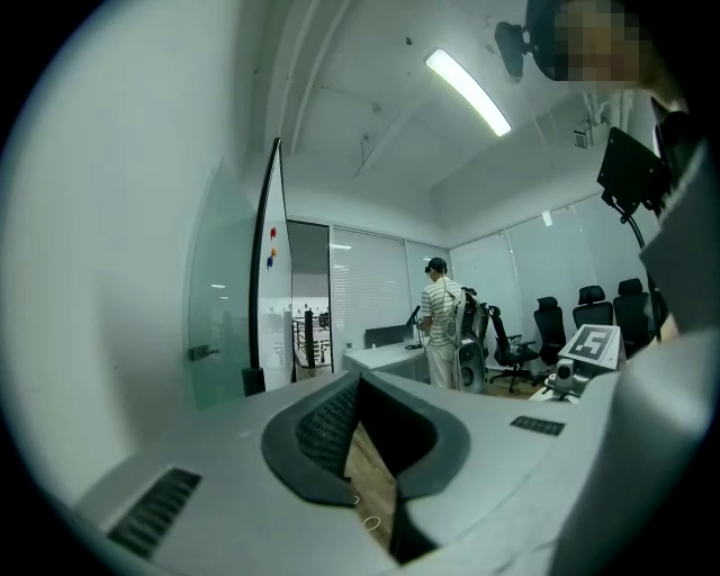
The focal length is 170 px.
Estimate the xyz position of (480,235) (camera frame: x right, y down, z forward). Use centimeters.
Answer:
(209.9, -86.8, 245.1)

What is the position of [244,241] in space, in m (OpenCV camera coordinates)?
(-1.059, -0.427, 1.400)

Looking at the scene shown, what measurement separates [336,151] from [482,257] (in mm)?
2842

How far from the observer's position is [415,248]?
8.544ft

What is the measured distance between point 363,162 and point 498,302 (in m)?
2.961

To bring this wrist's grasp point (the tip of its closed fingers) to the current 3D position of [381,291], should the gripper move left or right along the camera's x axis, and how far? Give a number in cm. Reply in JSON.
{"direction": "right", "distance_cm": 31.5}

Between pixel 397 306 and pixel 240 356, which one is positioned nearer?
pixel 240 356

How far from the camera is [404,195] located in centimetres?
268.8

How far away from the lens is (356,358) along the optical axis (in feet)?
5.346

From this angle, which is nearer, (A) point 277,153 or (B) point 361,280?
(A) point 277,153

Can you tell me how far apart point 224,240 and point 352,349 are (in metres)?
1.669

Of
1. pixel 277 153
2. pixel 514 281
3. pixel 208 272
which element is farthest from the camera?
pixel 514 281

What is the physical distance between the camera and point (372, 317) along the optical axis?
2101 millimetres

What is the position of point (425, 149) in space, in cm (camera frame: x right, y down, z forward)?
(103.5, -208.7, 205.1)

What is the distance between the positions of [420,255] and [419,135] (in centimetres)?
180.6

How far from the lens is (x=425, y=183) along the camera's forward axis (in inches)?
112.99

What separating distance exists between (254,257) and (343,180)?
7.853 feet

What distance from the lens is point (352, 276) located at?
2.063 metres

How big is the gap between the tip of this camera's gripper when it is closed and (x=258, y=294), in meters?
0.265

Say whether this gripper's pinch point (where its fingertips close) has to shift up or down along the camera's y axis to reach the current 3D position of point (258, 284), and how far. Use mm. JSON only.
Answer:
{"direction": "up", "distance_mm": 58}

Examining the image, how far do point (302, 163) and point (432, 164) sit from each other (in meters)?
2.104

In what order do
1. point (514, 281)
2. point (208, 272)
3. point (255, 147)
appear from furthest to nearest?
point (514, 281)
point (255, 147)
point (208, 272)

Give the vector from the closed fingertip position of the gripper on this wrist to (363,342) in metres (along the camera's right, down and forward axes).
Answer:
(0.071, 0.627, 1.889)

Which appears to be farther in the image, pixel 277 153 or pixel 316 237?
pixel 316 237

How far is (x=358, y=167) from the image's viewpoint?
92.05 inches

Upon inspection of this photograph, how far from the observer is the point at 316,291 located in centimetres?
325.4

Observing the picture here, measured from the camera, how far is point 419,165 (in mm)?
2411
